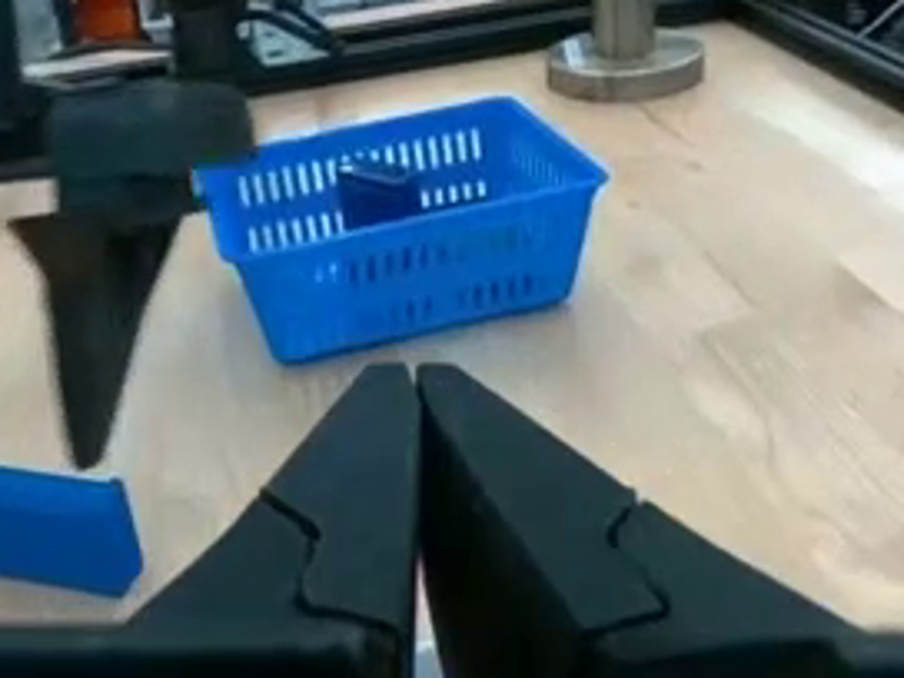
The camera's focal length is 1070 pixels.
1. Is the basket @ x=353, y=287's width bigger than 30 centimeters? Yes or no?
No.
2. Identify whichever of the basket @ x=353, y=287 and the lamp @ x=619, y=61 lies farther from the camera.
The lamp.
